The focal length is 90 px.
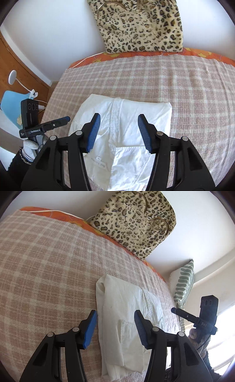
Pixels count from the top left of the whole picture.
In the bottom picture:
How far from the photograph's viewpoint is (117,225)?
0.307 m

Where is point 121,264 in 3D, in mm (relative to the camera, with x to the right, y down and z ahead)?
(16, -82, 296)

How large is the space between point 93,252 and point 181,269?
2.894 feet

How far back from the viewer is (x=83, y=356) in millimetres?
111

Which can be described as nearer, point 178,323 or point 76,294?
point 76,294

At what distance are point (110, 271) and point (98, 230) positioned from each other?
0.201 metres

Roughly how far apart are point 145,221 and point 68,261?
373 mm

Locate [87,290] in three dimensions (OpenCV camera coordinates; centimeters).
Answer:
(-5.8, 0.2, 17.3)

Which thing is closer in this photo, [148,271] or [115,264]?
[115,264]

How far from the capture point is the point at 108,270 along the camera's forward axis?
9.40 inches

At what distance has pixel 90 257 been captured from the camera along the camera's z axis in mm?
214

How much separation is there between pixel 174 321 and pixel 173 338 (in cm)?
65.6

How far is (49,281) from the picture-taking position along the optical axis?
0.406 ft

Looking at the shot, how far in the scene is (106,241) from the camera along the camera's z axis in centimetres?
29.8

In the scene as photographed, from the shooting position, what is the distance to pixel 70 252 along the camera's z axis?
0.177 meters

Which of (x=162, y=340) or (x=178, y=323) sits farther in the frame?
(x=178, y=323)

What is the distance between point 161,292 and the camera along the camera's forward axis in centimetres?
51.1

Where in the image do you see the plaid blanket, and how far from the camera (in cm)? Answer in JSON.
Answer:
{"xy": [43, 264], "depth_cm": 12.3}
